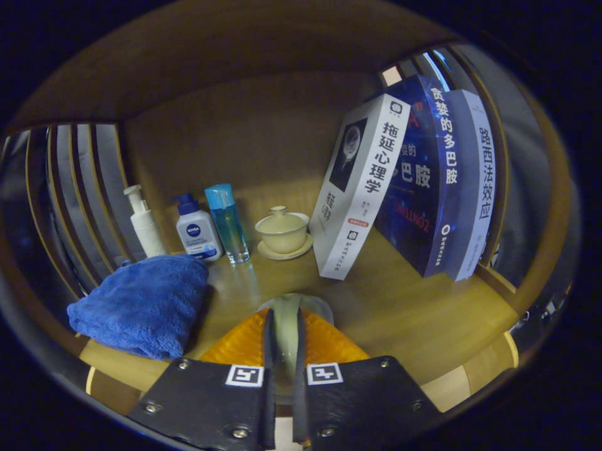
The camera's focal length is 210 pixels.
Operator: Distance from camera: which is greater, the saucer at column 293, row 255 or the wooden countertop at column 412, row 313?
(A) the wooden countertop
(B) the saucer
Robot: (B) the saucer
Operator: Distance from camera: which is greater, the white pump bottle at column 144, row 222 or the white book at column 356, row 185?
(A) the white book
(B) the white pump bottle
Robot: (B) the white pump bottle
Operator: Distance from camera: which is greater, the folded blue fluffy cloth at column 143, row 304 or the point at column 353, row 155?
(A) the point at column 353, row 155
(B) the folded blue fluffy cloth at column 143, row 304
Robot: (A) the point at column 353, row 155
Operator: Distance from camera: which is greater, the dark blue book at column 422, row 175 or the point at column 428, row 142?
(A) the point at column 428, row 142
(B) the dark blue book at column 422, row 175
Robot: (B) the dark blue book at column 422, row 175
Operator: Distance from camera: which is greater, the point at column 110, row 220 or the point at column 136, row 297?
(A) the point at column 136, row 297
(B) the point at column 110, row 220
Robot: (B) the point at column 110, row 220
Operator: Distance from camera: which is greater, the dark blue cap at column 187, row 205 or the point at column 384, row 307?
(A) the point at column 384, row 307
(B) the dark blue cap at column 187, row 205
Robot: (B) the dark blue cap at column 187, row 205
